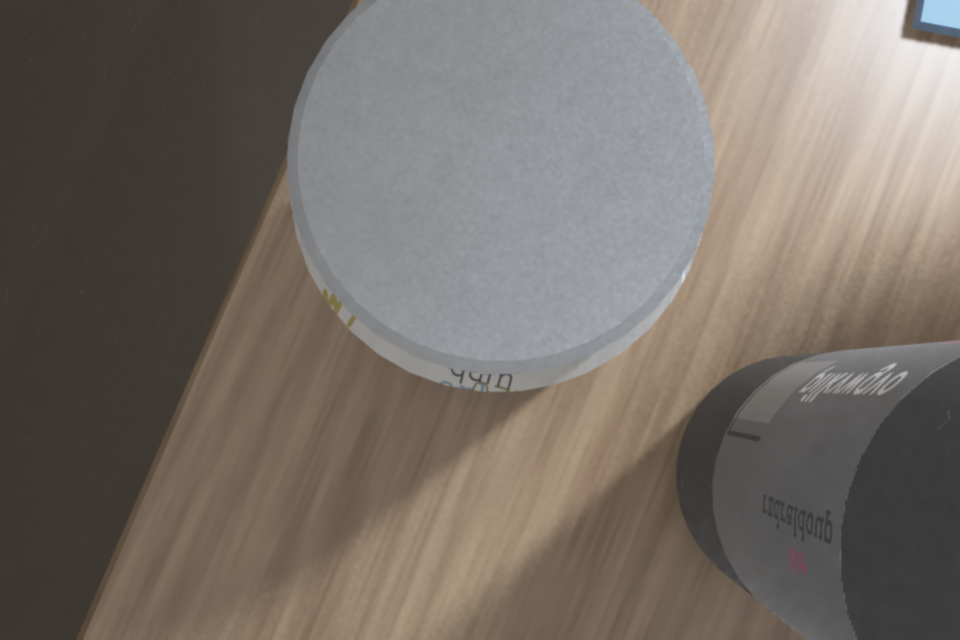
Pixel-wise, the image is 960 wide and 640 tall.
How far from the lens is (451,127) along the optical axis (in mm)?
157

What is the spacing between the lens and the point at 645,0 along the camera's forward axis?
258mm

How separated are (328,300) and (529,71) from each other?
52 mm

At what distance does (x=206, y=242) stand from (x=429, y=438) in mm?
571

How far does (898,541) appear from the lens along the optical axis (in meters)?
0.12

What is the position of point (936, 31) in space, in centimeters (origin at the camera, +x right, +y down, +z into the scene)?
(11.5, -7.3, 25.6)

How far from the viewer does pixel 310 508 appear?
0.25 metres

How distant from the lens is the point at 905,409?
0.13 meters

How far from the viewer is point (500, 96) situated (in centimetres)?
15.8

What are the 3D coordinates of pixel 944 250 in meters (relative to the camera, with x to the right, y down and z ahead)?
(0.116, -0.017, 0.254)

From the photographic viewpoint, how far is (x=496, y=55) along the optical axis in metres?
0.16

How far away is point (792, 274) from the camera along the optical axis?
253 mm

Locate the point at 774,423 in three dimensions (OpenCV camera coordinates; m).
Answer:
(0.053, 0.019, 0.182)

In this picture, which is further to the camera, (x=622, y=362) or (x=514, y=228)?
(x=622, y=362)

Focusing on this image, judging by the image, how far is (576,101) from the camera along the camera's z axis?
0.16 meters

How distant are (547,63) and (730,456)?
88 millimetres

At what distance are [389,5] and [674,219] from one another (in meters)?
0.06

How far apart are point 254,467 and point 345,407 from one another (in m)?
0.03

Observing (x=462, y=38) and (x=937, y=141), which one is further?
(x=937, y=141)

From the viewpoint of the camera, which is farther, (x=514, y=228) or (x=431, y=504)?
(x=431, y=504)
